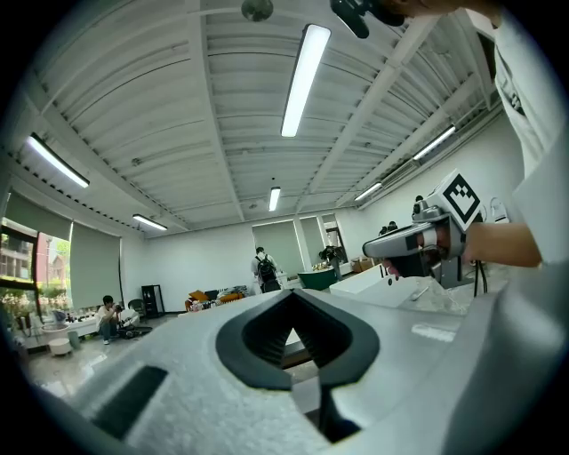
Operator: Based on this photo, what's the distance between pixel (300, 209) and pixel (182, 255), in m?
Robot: Approximately 4.45 m
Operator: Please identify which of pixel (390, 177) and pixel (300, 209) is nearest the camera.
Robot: Pixel (390, 177)
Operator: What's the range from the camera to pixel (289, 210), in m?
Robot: Approximately 4.82 m
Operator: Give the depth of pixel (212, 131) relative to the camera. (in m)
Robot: Approximately 1.23 m
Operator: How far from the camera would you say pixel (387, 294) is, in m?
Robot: Approximately 1.62 m
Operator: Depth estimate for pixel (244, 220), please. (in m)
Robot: Approximately 4.33 m
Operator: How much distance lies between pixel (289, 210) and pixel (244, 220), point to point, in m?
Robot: Approximately 1.64 m
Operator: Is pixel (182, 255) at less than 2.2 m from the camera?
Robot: No
